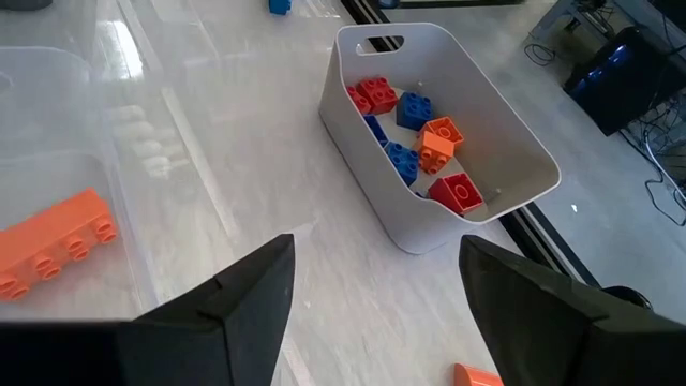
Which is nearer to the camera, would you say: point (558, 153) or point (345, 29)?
point (345, 29)
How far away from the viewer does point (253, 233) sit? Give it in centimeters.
26.2
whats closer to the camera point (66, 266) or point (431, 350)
point (66, 266)
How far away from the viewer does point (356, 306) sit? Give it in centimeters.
26.0
